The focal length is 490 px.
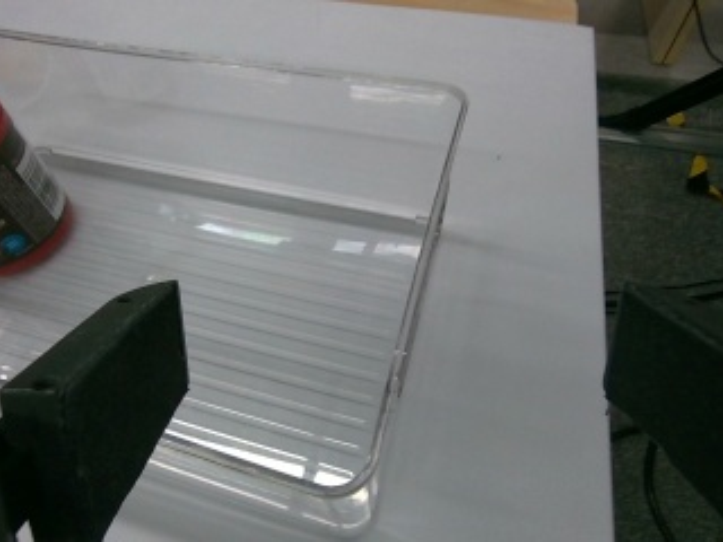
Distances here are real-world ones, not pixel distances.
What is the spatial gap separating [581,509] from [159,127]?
11.74 inches

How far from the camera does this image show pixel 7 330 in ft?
0.723

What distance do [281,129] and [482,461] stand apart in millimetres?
216

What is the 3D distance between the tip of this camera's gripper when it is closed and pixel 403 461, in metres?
0.097

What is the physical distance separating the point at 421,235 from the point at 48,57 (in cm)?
31.5

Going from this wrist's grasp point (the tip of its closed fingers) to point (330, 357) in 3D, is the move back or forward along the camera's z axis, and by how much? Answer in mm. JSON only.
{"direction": "forward", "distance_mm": 97}

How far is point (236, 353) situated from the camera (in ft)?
0.695

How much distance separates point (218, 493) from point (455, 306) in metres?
0.124

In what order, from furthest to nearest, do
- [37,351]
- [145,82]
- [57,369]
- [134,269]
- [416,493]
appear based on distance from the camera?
1. [145,82]
2. [134,269]
3. [37,351]
4. [416,493]
5. [57,369]

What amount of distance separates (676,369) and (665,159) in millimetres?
1309

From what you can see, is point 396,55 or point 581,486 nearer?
point 581,486

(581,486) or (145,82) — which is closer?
(581,486)

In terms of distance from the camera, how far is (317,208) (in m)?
0.260

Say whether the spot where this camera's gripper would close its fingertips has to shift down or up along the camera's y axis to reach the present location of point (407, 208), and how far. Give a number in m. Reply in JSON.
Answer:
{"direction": "up", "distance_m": 0.039}

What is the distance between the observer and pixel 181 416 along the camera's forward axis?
0.643ft

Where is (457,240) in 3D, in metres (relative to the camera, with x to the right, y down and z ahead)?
(0.048, -0.015, 0.245)

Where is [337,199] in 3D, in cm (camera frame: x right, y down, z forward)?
(-1.3, -3.8, 26.3)

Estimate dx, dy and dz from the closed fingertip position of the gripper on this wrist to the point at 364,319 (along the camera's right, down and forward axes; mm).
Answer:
(-5, 15, 108)

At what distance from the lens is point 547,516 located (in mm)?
172

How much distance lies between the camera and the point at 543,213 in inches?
10.00

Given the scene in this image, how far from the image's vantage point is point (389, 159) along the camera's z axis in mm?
280

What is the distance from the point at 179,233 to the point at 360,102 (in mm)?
141

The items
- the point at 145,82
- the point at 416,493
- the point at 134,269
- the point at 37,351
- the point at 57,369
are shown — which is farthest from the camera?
the point at 145,82

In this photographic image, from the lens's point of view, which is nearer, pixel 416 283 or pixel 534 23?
pixel 416 283

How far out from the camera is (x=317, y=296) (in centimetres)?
22.8

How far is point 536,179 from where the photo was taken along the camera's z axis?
26.8 cm

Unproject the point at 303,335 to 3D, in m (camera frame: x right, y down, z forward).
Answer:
(-0.025, 0.028, 0.216)
